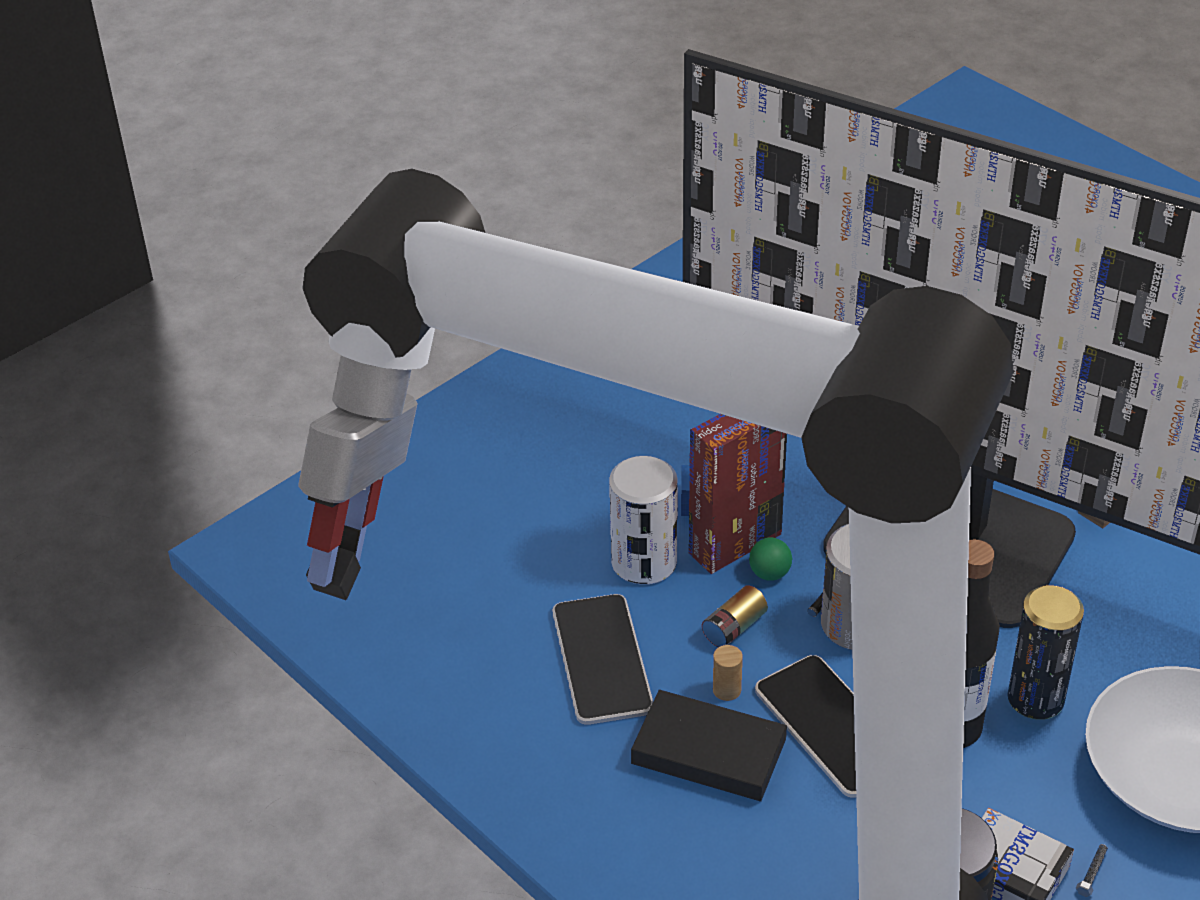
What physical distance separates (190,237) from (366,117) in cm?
47.5

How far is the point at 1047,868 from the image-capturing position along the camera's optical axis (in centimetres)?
173.5

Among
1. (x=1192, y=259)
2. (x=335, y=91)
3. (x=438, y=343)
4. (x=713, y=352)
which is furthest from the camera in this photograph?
(x=335, y=91)

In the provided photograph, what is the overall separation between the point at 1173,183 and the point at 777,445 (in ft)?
2.655

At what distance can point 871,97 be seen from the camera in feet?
13.055

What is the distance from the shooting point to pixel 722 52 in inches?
161.76

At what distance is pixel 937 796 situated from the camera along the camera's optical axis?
1.404m

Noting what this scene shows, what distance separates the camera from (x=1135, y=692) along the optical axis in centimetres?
186.9

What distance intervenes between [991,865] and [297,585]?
0.760m

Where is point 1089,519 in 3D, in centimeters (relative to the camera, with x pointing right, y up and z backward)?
(50.1, -7.1, -207.2)

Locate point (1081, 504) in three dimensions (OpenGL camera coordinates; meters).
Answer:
(0.458, -0.052, -1.925)

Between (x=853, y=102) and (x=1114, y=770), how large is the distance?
25.31 inches

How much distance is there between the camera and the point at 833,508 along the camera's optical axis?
2.094m

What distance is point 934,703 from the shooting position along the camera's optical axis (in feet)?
4.387

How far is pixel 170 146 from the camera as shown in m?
3.911

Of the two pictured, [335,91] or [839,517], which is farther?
[335,91]
